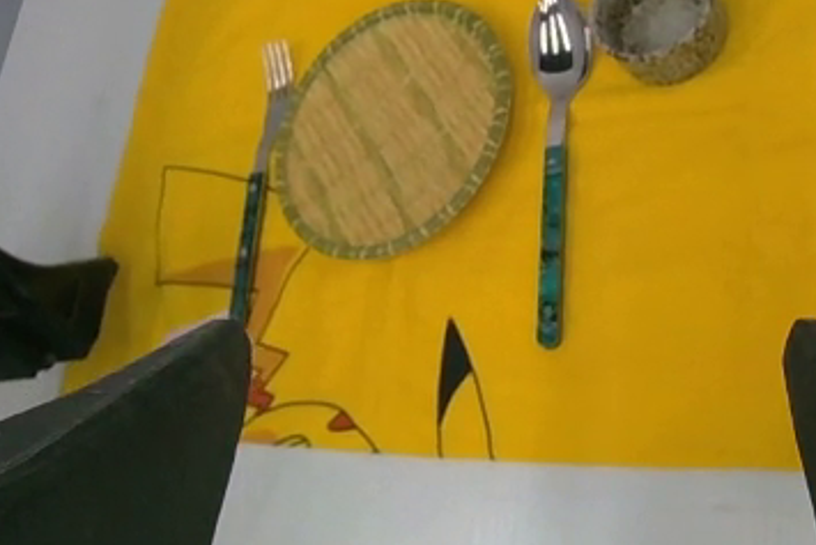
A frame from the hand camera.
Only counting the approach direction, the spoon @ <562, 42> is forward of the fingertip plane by 34 cm.
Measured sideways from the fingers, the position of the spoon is 2 cm to the right.
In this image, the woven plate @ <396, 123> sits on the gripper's left.
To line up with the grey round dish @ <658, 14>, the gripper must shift right.
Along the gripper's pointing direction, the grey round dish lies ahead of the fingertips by 34 cm.
